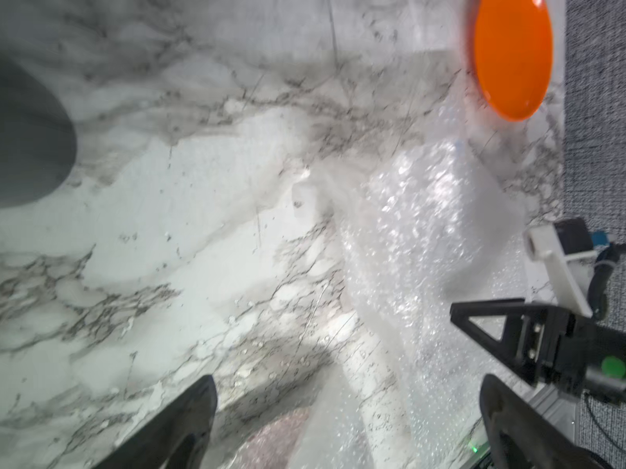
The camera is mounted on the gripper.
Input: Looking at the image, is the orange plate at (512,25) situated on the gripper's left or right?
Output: Right
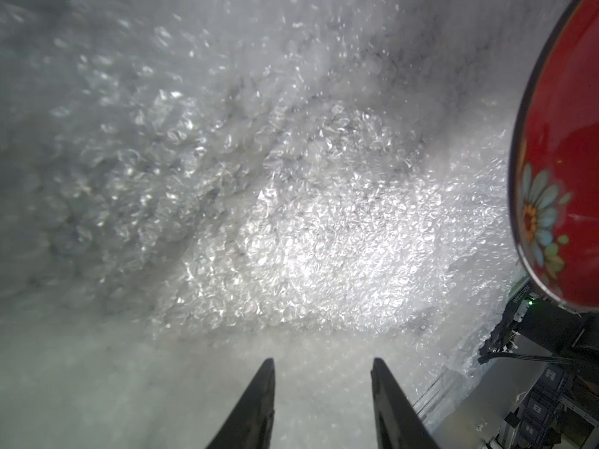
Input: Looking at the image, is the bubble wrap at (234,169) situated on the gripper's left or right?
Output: Left
